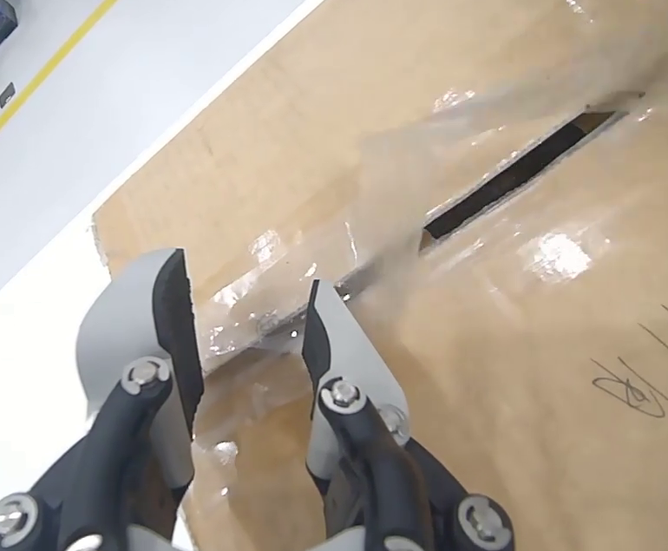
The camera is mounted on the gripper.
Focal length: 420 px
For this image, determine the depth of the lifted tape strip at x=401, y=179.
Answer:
14.5 cm
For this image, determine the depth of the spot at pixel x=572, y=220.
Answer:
12.1 cm
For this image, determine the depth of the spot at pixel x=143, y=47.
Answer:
152.3 cm
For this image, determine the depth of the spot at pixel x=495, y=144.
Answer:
13.8 cm
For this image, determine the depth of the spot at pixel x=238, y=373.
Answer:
13.5 cm
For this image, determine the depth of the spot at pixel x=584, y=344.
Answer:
12.0 cm
